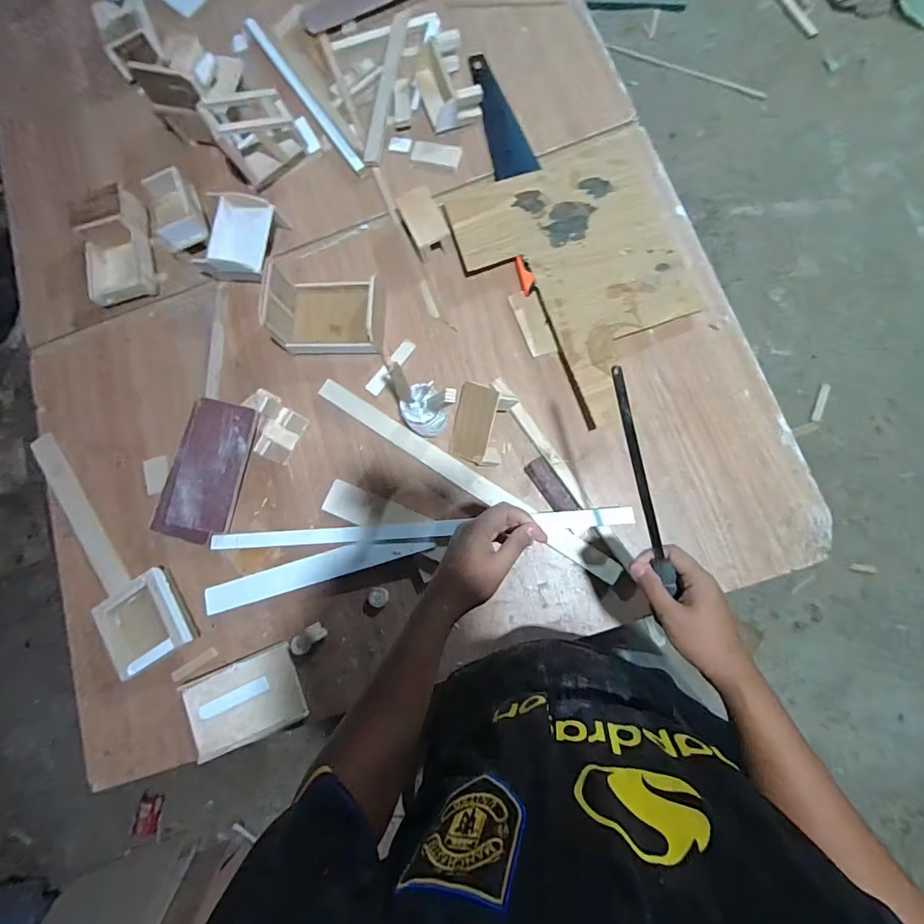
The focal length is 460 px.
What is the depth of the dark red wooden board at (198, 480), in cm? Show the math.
Edges: (227, 402), (186, 542)
True size ≈ 23.8 cm
Size in the image = √((227 − 186)² + (542 − 402)²) = 146 px
Depth = focal length × true size ÷ size in the image = 460 × 23.8 ÷ 146 = 75.0 cm
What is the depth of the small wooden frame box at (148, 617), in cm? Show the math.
Edges: (104, 646), (179, 599)
True size ≈ 14.3 cm
Size in the image = √((179 − 104)² + (646 − 599)²) = 89 px
Depth = focal length × true size ÷ size in the image = 460 × 14.3 ÷ 89 = 73.9 cm
